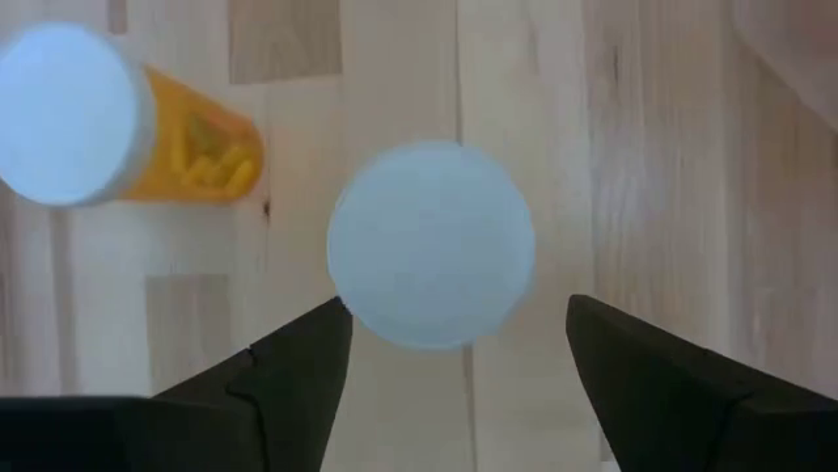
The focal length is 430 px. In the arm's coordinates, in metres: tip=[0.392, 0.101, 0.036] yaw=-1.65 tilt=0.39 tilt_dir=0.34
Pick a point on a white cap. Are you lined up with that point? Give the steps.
White cap: at (432, 235)
Going straight down, the gripper lands at: (461, 310)
Offset right in the image ≈ -0.005 m
Offset up in the image ≈ 0.020 m
Image right, in the arm's axes = (cos(yaw), sin(yaw)) = (cos(-1.65), sin(-1.65)) = (-0.079, -0.997)
Image up, in the arm's axes = (-sin(yaw), cos(yaw)) = (0.997, -0.079)
Move = offset right × image right + offset up × image up = -0.005 × (-0.079, -0.997) + 0.020 × (0.997, -0.079) = (0.020, 0.003) m
Target = tip + move = (0.392, 0.101) + (0.020, 0.003) = (0.412, 0.104) m
Distance to move = √(0.020² + 0.003²) = 0.02022 m
Lined up (within 0.02 m)? 0.02022 ≥ 0.02, so no
